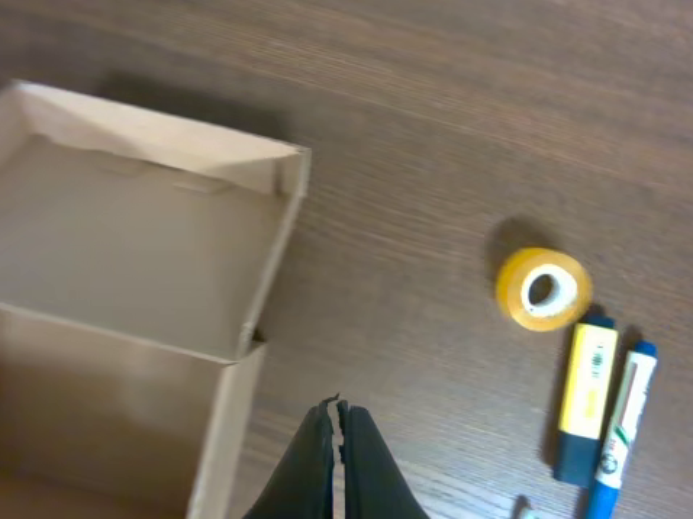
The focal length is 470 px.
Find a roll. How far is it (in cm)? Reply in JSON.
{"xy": [542, 315], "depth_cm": 32.0}
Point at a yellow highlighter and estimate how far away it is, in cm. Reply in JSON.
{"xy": [595, 331], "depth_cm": 32.1}
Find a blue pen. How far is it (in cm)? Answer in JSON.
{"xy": [642, 357], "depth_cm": 32.0}
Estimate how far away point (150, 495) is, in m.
0.331
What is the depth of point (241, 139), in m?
0.300
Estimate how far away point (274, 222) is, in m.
0.323
